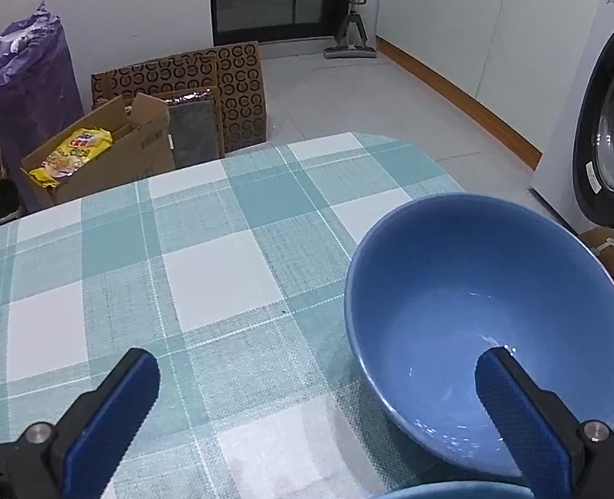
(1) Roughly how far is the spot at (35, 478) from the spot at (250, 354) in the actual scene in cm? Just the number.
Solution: 19.5
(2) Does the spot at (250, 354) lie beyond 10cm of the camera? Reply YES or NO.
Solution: YES
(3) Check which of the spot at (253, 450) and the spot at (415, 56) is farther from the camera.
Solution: spot at (415, 56)
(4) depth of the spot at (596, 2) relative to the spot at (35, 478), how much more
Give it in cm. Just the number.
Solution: 60.5
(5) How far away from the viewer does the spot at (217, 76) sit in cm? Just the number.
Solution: 97.5
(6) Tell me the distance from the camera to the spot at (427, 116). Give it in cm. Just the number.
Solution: 136.2
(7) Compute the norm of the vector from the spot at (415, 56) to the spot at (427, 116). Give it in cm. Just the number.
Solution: 41.9
